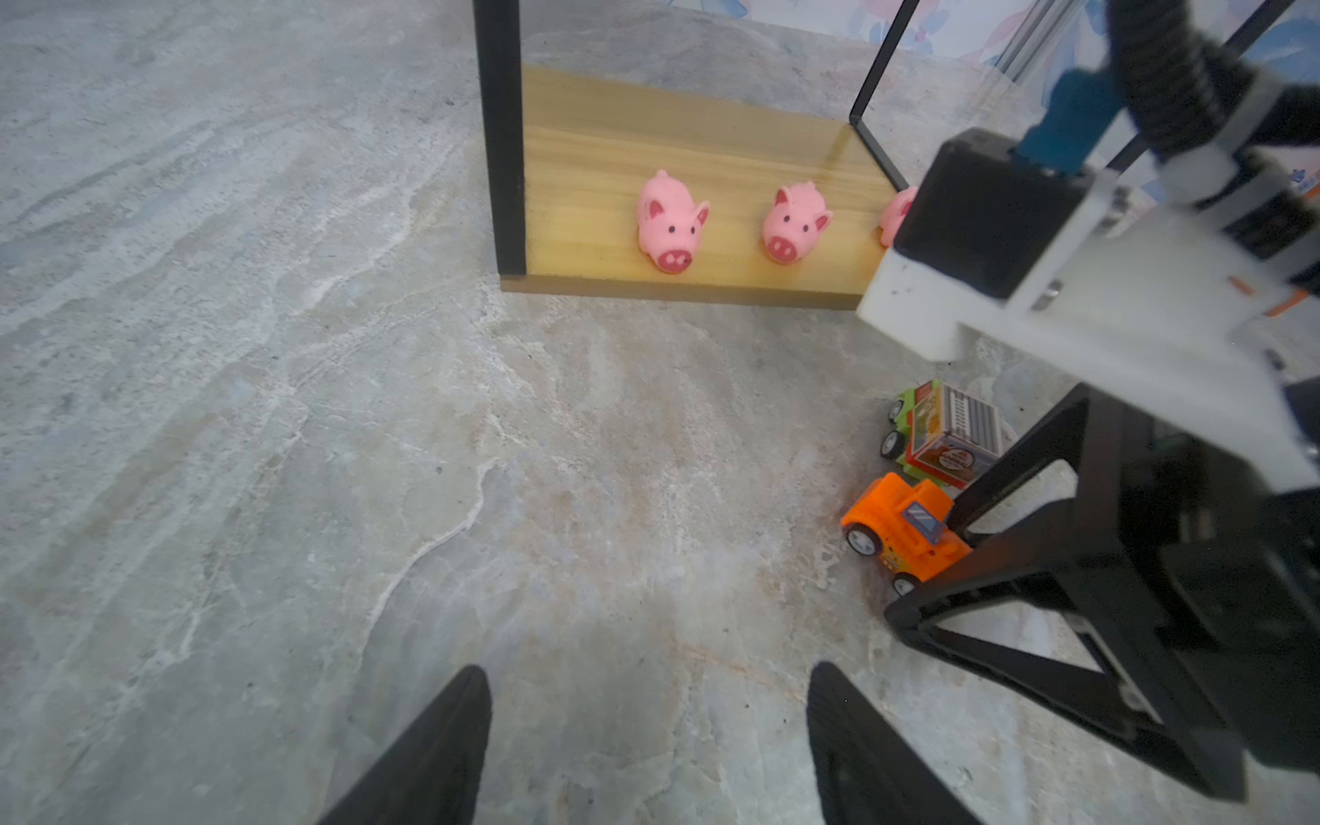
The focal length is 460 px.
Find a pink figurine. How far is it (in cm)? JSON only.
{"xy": [799, 216], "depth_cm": 24.9}
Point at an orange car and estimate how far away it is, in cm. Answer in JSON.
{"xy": [896, 517], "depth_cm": 17.6}
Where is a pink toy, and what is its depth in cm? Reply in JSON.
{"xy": [671, 221], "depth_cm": 22.2}
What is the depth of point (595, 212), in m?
0.252
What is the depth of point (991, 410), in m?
0.198
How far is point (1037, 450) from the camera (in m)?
0.156
